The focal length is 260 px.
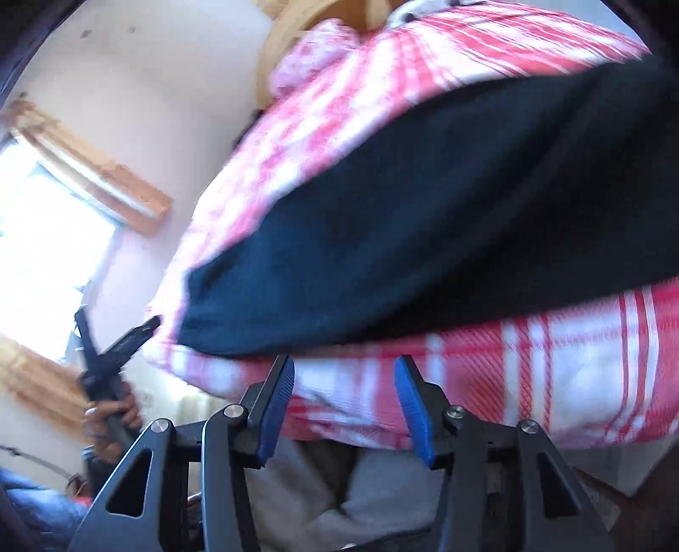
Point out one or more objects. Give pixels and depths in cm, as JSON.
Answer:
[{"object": "pants", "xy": [445, 221], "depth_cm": 13.2}]

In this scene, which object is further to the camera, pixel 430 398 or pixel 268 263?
pixel 268 263

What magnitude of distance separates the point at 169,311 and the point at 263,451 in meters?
0.549

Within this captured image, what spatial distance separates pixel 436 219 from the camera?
0.136 meters

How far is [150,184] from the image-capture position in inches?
48.66

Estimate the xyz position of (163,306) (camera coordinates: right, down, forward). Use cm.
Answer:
(-44.2, 3.6, 53.6)

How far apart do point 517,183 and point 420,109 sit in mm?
120

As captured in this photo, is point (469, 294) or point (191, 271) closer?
point (469, 294)

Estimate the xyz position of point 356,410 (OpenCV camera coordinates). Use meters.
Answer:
(0.008, 0.069, 0.141)

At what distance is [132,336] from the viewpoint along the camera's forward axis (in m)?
0.263

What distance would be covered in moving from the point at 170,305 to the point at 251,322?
1.298 feet

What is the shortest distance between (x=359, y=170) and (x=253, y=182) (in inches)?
14.46

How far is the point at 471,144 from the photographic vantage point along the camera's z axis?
129 millimetres

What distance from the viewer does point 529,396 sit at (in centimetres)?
8.7

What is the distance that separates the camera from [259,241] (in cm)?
25.5

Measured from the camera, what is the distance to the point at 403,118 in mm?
181

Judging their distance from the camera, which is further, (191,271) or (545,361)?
(191,271)

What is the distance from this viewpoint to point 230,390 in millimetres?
244
